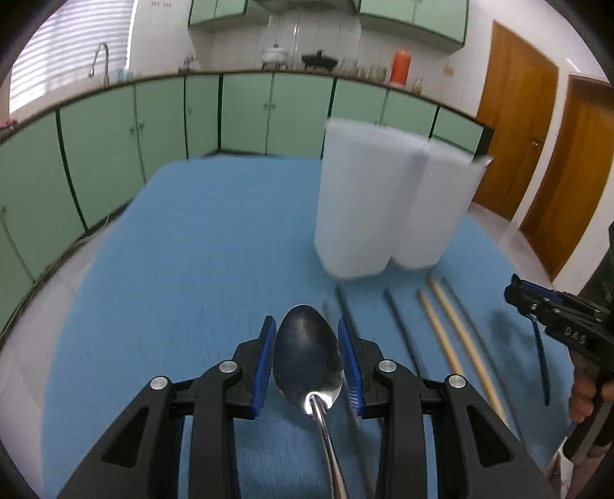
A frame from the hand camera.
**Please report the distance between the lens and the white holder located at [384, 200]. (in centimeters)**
roughly 15.1 cm

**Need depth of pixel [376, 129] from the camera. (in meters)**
roughly 0.178 m

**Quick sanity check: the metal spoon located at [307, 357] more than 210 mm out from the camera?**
no

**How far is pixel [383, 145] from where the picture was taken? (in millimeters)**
roughly 122 mm

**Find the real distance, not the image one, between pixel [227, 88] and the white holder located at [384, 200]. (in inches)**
roughly 78.5 in

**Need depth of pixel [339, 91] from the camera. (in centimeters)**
roughly 129.9 cm

